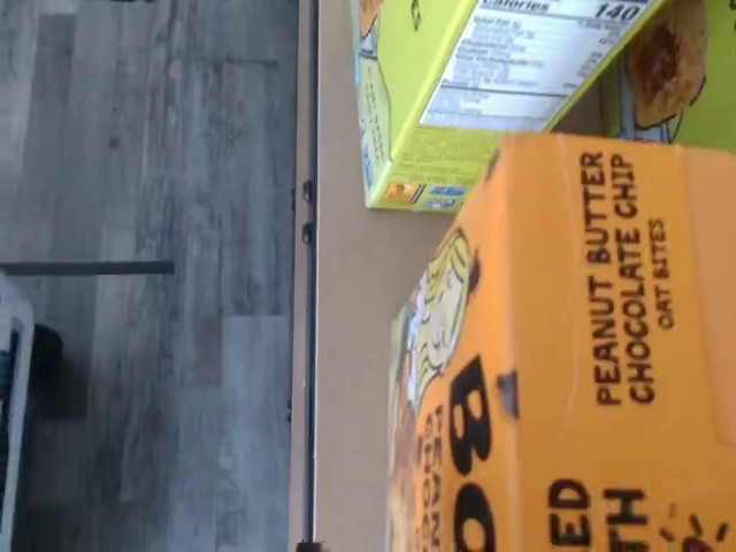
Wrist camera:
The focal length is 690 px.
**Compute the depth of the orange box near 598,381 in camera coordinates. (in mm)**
roughly 119 millimeters

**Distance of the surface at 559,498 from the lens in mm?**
roughly 114 millimeters

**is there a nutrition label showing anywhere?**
yes, there's a nutrition label showing near the top.

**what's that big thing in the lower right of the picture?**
an orange box of oat bites

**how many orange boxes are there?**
just one

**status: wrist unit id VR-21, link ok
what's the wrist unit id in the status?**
VR-21

